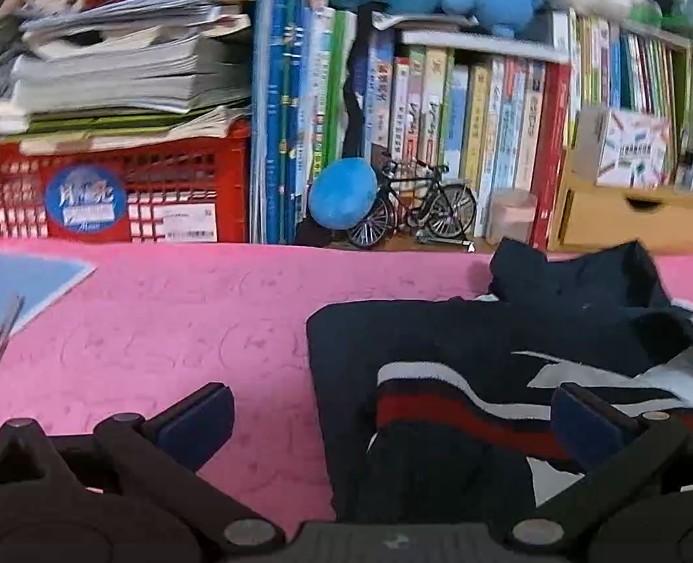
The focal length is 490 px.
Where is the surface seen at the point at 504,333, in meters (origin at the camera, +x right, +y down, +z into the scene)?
(0.108, 0.036, 0.325)

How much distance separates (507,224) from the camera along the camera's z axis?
549 mm

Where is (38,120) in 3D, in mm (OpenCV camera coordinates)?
(-304, -151, 392)

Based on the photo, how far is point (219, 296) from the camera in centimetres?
41.9

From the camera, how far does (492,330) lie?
327 mm

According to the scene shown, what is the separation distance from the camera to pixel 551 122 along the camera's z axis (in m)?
0.502

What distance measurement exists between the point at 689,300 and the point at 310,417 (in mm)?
433

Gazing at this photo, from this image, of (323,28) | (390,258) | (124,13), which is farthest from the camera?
(390,258)

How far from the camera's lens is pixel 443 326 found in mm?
332

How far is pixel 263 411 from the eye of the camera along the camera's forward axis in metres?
0.294

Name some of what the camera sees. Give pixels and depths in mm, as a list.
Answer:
- navy garment (464,344): 313 mm

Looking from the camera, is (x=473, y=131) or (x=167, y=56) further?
(x=473, y=131)

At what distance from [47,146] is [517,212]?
1.613ft

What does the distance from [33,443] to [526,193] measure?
1.830ft

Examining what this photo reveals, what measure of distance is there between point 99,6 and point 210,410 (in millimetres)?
433

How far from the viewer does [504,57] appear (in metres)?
0.492

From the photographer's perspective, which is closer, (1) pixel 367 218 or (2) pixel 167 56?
(2) pixel 167 56

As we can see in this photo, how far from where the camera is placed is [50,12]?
1.445 ft
